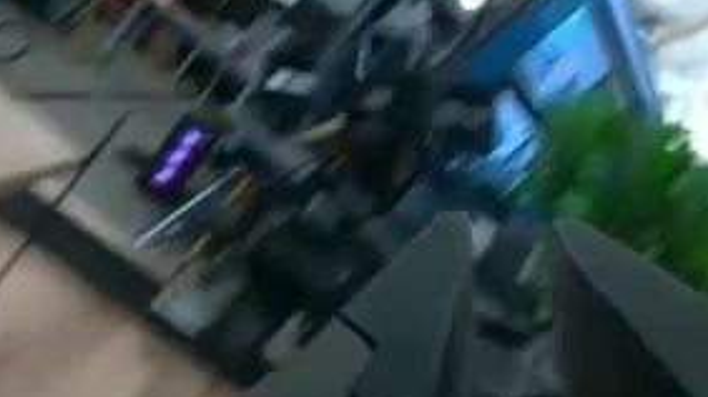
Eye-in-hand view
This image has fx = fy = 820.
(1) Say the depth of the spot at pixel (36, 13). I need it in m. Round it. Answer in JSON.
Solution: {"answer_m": 3.8}
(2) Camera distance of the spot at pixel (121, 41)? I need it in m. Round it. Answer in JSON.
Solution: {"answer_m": 3.9}
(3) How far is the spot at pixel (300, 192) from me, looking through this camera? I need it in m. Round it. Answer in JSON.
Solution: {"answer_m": 0.8}
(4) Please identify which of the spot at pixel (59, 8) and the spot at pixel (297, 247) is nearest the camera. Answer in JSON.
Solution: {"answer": "spot at pixel (297, 247)"}
